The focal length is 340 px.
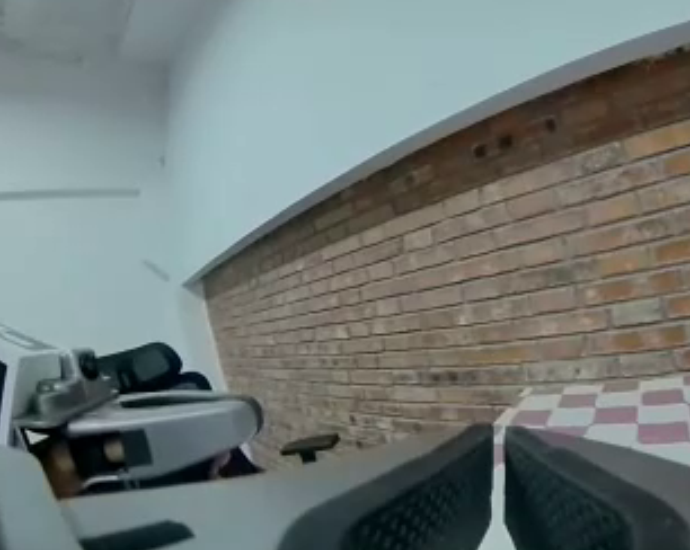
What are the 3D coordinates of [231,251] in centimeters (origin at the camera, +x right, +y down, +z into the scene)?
(-56.5, -11.2, 180.2)

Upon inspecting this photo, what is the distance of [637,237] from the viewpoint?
1.650ft

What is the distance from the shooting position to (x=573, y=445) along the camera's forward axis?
0.262 ft

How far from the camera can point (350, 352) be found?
4.282 ft

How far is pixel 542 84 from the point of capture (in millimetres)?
541

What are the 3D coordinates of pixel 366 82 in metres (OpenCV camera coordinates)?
(0.027, -0.527, 0.891)

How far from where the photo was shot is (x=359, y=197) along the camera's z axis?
1.149 meters

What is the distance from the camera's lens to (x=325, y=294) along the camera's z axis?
54.06 inches

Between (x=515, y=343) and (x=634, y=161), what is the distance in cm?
52.4

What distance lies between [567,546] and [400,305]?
101.2cm

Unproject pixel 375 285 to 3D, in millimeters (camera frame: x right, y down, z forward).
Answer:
(97, 34, 1144)

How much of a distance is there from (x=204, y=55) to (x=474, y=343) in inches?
88.70

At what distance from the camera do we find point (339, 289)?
4.270ft

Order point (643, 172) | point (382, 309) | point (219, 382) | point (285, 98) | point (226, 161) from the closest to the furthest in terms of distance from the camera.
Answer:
point (643, 172), point (382, 309), point (285, 98), point (226, 161), point (219, 382)

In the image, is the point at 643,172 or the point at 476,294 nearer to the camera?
the point at 643,172

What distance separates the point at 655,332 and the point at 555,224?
32.9cm

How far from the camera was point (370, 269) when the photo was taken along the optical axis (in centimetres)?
115.0

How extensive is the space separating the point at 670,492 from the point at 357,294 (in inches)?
46.36

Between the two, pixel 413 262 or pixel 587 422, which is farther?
pixel 413 262

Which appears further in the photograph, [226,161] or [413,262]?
[226,161]

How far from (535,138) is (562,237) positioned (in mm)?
245

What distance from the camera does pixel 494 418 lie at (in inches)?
33.20

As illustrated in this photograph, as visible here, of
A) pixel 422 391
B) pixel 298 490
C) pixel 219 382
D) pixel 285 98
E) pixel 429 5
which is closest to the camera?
pixel 298 490
